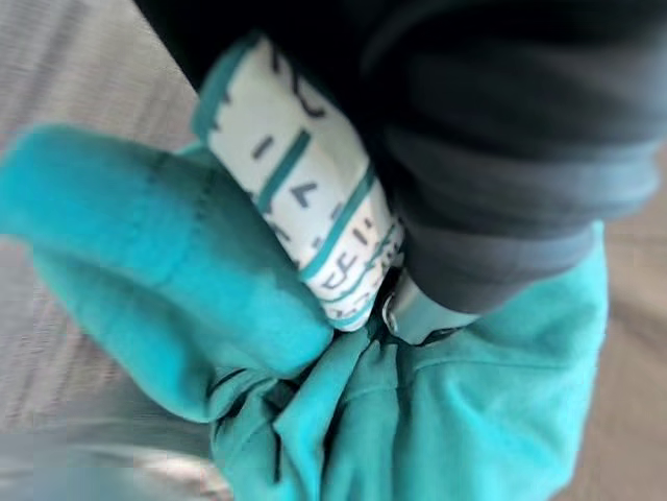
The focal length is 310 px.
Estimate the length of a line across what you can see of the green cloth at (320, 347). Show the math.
Real size ≈ 15.7 cm
Opposite edges: (52, 288), (588, 406)
Size in the image = √((588 - 52)² + (406 - 288)²) = 549 px
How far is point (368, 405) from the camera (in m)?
0.092
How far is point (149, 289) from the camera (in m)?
0.077
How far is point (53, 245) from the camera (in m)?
0.070
